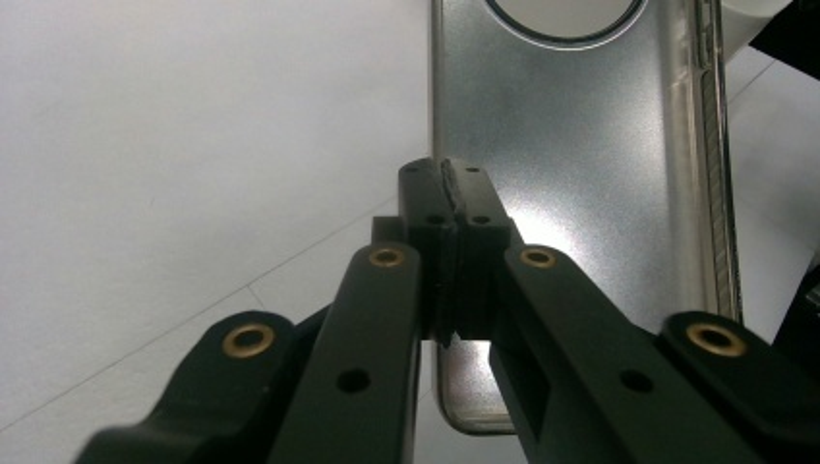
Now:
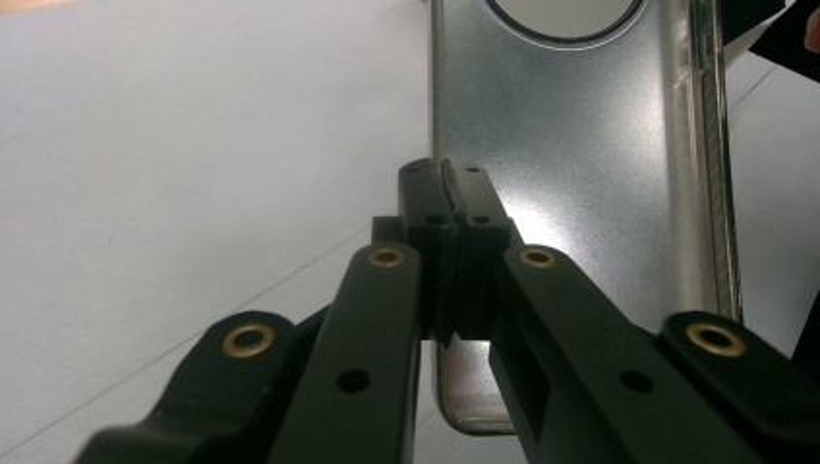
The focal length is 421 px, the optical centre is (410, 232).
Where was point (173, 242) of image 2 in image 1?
[205, 215]
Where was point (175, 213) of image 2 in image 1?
[205, 188]
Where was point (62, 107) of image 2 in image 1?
[91, 84]
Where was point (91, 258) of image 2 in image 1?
[128, 228]
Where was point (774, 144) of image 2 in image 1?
[772, 135]
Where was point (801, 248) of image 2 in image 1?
[797, 232]
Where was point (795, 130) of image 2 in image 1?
[792, 122]
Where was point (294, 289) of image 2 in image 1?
[323, 260]
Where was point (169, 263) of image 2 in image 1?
[202, 235]
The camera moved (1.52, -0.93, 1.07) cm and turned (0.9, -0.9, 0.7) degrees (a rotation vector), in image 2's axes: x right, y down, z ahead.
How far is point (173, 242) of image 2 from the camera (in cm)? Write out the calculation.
Same point in image 1: (205, 215)
Lens distortion: small
Corrected for the turn = (205, 215) rotated by (-0.9, 0.9, -0.7) degrees = (213, 224)
Disparity in x = 213 − 173 = 40 px
Pixels from centre = 213 − 410 = -197 px
Depth = (focal length × move right − pixels from centre × move ahead) / disparity = (421 × 1.52 − (-197) × 1.07) / 40 = (639.92 − (-210.79)) / 40 = 850.71 / 40 = 21.3 cm
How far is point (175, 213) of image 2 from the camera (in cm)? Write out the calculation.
Same point in image 1: (205, 188)
Lens distortion: small
Corrected for the turn = (205, 188) rotated by (-0.9, 0.9, -0.7) degrees = (213, 197)
Disparity in x = 213 − 175 = 38 px
Pixels from centre = 213 − 410 = -197 px
Depth = (focal length × move right − pixels from centre × move ahead) / disparity = (421 × 1.52 − (-197) × 1.07) / 38 = (639.92 − (-210.79)) / 38 = 850.71 / 38 = 22.4 cm
